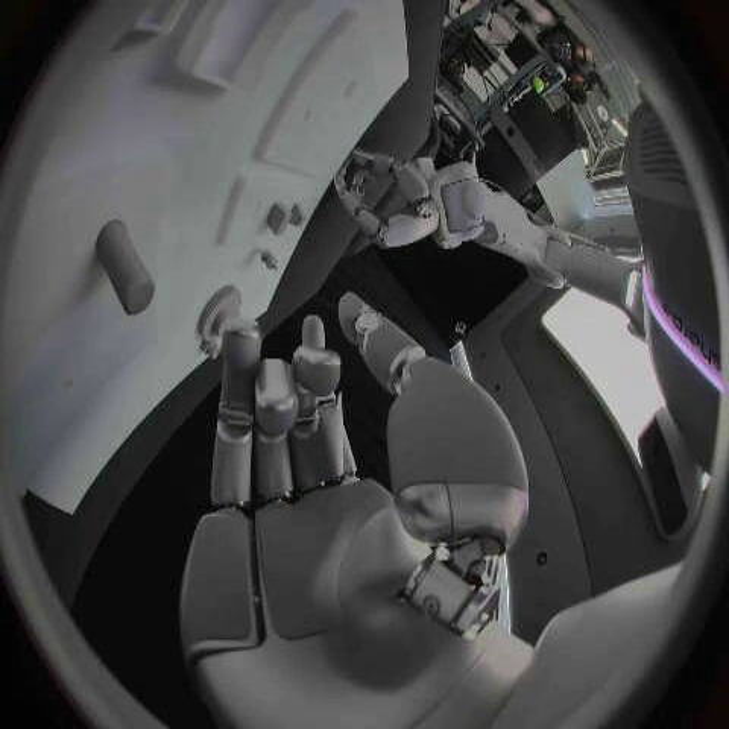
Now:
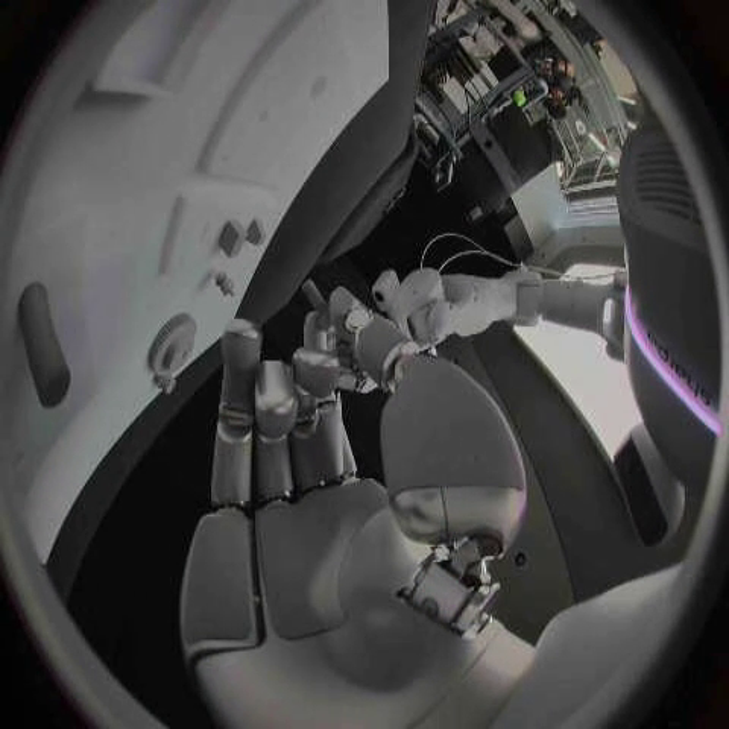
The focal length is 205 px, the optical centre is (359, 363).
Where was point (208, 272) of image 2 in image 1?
[255, 248]
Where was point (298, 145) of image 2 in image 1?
[333, 138]
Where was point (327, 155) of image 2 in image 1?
[356, 148]
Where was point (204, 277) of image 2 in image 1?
[251, 252]
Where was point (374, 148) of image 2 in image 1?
[398, 139]
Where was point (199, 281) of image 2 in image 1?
[247, 255]
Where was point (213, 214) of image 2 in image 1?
[263, 196]
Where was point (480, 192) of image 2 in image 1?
[505, 179]
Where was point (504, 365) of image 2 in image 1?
[532, 358]
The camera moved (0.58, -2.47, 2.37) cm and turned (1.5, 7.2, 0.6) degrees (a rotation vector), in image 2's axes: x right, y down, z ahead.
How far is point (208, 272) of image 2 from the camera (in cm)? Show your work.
Match in image 1: (255, 248)
Lens distortion: too large to triangulate
Estimated depth ≈ 16.0 cm
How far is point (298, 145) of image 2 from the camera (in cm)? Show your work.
Match in image 1: (333, 138)
Lens distortion: too large to triangulate
Estimated depth ≈ 14.2 cm
